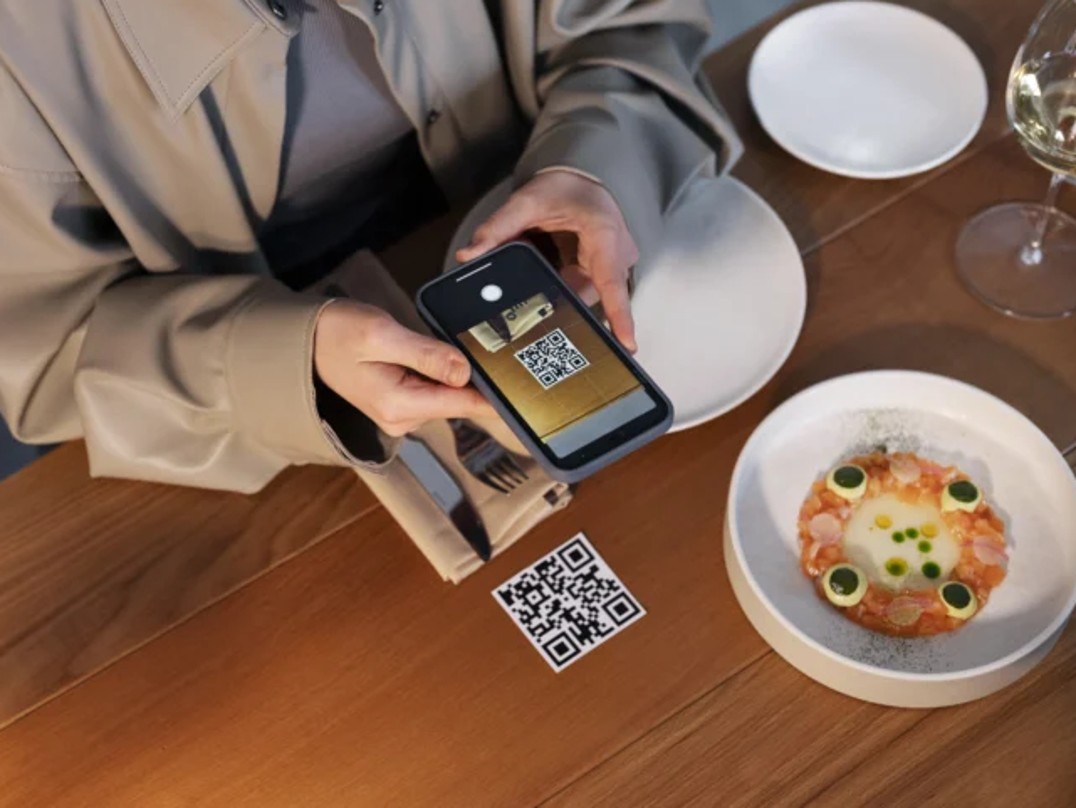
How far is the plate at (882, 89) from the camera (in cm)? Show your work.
Opposite edges: (748, 89), (988, 90)
Physical size ≈ 16.1 cm
Size in pixels = √((988 − 748)² + (90 − 89)²) = 240 px
Focal length ≈ 1790 px
Depth = focal length × physical size / size in pixels = 1790 × 16.1 / 240 = 120.1 cm
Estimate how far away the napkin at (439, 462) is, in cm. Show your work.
Opposite edges: (310, 288), (517, 540)
Physical size ≈ 19.8 cm
Size in pixels = √((517 − 310)² + (540 − 288)²) = 326 px
Depth = focal length × physical size / size in pixels = 1790 × 19.8 / 326 = 108.7 cm
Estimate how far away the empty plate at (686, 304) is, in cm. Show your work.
Opposite edges: (445, 270), (805, 270)
Physical size ≈ 22.5 cm
Size in pixels = 805 − 445 = 360 px
Depth = focal length × physical size / size in pixels = 1790 × 22.5 / 360 = 111.9 cm
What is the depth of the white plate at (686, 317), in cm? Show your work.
Opposite edges: (445, 270), (805, 270)
Physical size ≈ 22.5 cm
Size in pixels = 805 − 445 = 360 px
Depth = focal length × physical size / size in pixels = 1790 × 22.5 / 360 = 111.9 cm
